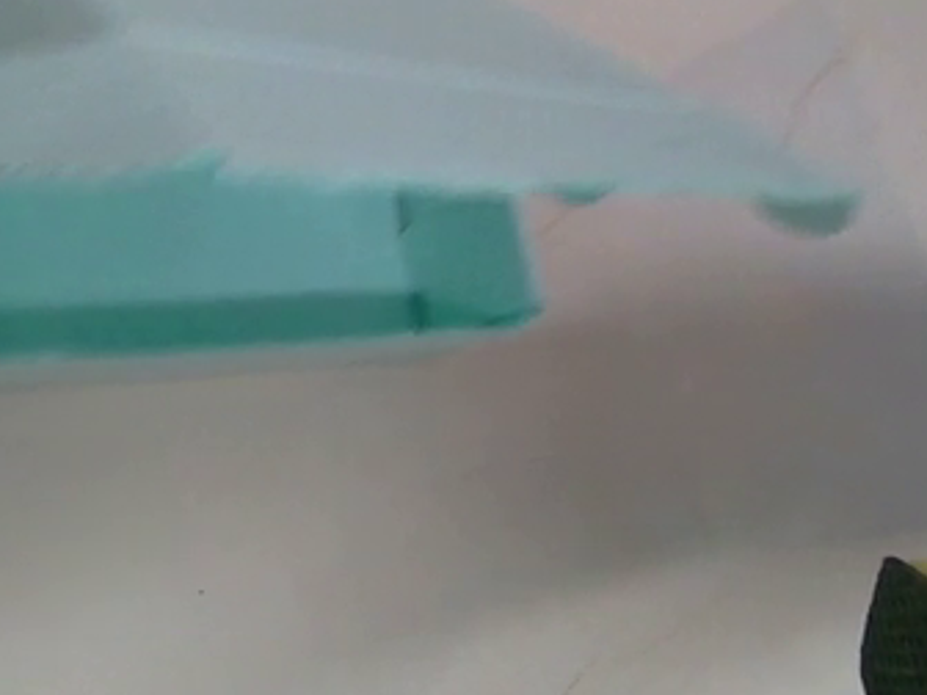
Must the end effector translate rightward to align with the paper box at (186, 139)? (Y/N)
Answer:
N.
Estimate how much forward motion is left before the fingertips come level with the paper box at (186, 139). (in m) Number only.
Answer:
0.079
